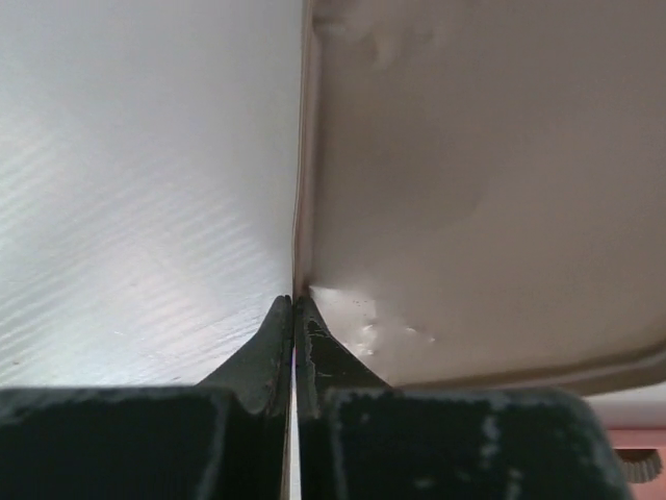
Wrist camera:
Q: camera to the lid at pixel (502, 178) distance pls
(Unit: millimetres)
A: It's roughly 150 mm from the lens.
Q: If you stretched a string from the lid at pixel (502, 178) straight to the spot at pixel (184, 191), how long would it be? (Unit: millimetres)
A: Around 102 mm, point to point.
Q: How far would I have to move to get from the spot at pixel (191, 204) to the spot at pixel (81, 307) in a straight line? (Unit: millimetres)
A: About 60 mm apart.
Q: Work out how far the spot at pixel (144, 260) is from the spot at pixel (7, 310). (Unit: millimetres)
A: 55 mm
Q: Which sits further from the lens, the spot at pixel (2, 175) or the spot at pixel (81, 307)?
A: The spot at pixel (81, 307), it's more distant.
Q: Work out how far the spot at pixel (191, 204) is from the camera's viewpoint. (Unit: millimetres)
A: Close to 139 mm.
Q: Depth of the spot at pixel (7, 310) from the viewer? (Unit: millimetres)
A: Around 150 mm.
